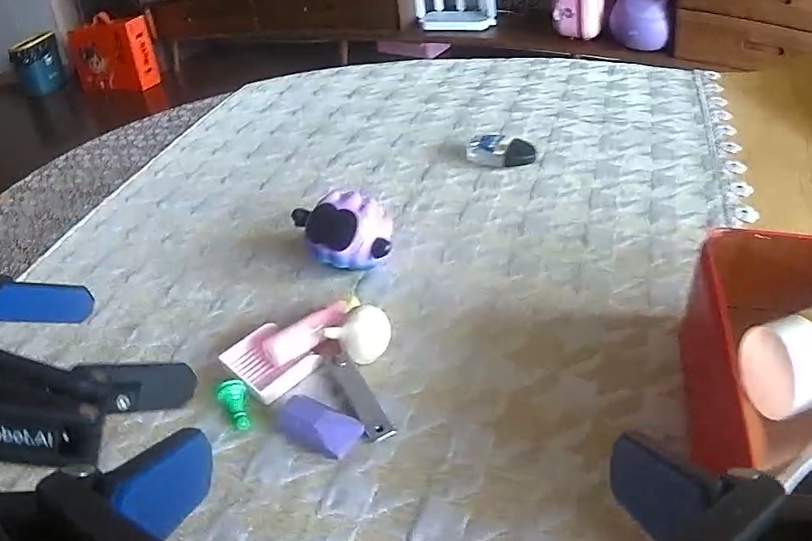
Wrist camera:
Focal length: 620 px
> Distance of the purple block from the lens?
Measured from the camera, the purple block is 0.277 m away.
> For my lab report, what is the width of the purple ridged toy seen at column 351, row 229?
The real-world width of the purple ridged toy seen at column 351, row 229 is close to 0.051 m.
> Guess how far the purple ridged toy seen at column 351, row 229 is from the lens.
The depth at the purple ridged toy seen at column 351, row 229 is 0.355 m.
